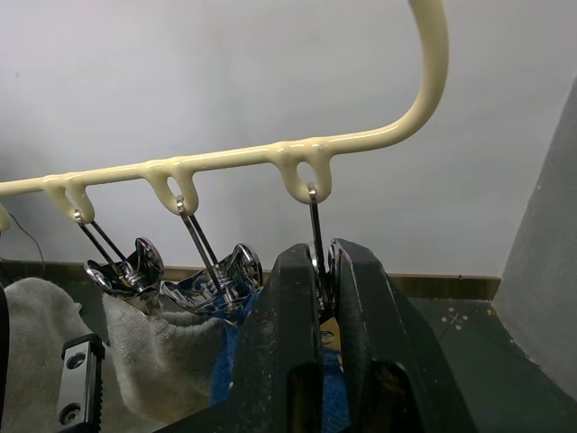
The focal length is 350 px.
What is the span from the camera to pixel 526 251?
80.4cm

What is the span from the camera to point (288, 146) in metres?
0.116

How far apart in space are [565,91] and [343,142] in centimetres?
81.0

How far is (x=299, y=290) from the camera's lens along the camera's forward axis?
74 millimetres

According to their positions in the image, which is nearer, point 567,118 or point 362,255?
point 362,255

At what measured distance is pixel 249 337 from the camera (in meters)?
0.066

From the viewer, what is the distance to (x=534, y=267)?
791mm

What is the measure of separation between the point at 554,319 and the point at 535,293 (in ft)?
0.208

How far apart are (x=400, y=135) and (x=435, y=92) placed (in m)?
0.019

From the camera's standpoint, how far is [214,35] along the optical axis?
2.306ft

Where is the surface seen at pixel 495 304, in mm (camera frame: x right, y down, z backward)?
(574, 238, -954)

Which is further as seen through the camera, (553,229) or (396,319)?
(553,229)

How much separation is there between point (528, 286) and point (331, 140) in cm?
91.9

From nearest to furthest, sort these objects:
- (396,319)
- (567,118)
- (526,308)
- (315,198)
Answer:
(396,319) → (315,198) → (567,118) → (526,308)

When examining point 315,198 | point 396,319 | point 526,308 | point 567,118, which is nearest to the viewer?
point 396,319

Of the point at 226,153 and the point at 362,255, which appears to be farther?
the point at 226,153

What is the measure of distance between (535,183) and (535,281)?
0.739 ft

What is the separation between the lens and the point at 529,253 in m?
0.796

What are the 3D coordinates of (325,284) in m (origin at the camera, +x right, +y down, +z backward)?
(0.010, 0.018, -0.095)

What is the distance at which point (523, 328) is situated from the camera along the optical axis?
2.818ft

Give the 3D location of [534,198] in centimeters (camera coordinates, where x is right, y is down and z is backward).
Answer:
(54.2, -4.1, -75.7)

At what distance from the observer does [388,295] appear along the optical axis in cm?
7.3

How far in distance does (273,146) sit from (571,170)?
769 millimetres
